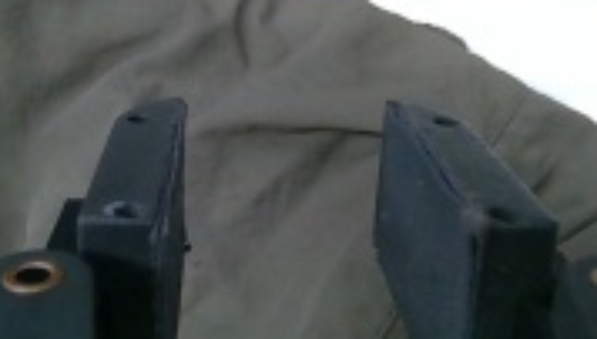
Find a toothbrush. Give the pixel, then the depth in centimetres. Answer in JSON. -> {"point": null, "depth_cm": null}
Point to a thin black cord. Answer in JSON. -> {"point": null}
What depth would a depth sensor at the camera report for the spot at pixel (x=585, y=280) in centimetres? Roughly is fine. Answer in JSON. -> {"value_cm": 7}
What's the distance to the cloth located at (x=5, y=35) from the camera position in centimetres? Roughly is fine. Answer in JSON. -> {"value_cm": 21}
